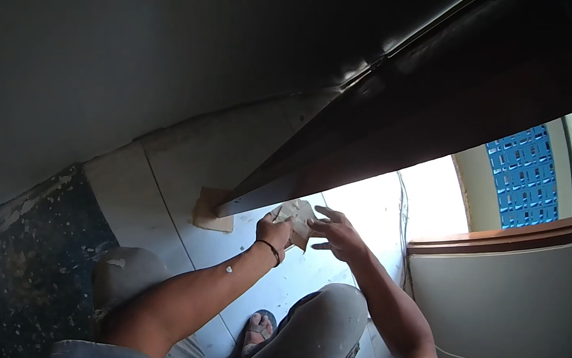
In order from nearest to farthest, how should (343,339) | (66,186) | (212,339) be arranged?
(343,339) < (66,186) < (212,339)

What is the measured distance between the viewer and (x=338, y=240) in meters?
0.465

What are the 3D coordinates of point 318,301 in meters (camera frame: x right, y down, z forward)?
(0.063, 0.211, 0.380)

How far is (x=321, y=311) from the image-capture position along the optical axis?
36.0 centimetres

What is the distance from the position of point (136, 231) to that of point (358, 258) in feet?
1.831

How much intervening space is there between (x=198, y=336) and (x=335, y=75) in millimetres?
1167

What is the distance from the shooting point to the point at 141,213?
0.572 meters

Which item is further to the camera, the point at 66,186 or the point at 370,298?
the point at 66,186

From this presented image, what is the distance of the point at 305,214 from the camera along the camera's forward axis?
0.555 metres

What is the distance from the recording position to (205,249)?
0.636m

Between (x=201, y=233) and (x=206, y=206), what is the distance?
78mm

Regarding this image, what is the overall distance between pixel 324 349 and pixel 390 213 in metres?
0.860

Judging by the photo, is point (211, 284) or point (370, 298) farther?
point (370, 298)

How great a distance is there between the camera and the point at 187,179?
0.656 m

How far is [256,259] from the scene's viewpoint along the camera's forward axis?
390 millimetres

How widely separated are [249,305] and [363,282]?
39.6 cm

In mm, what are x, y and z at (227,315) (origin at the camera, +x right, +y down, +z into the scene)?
(-164, 408, 625)

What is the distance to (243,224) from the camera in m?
0.701

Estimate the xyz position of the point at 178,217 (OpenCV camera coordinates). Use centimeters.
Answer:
(-29.9, 10.7, 62.0)

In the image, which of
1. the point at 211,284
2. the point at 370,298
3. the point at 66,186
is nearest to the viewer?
the point at 211,284

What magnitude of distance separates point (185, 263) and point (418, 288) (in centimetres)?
109.9

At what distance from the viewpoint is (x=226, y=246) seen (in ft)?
2.173
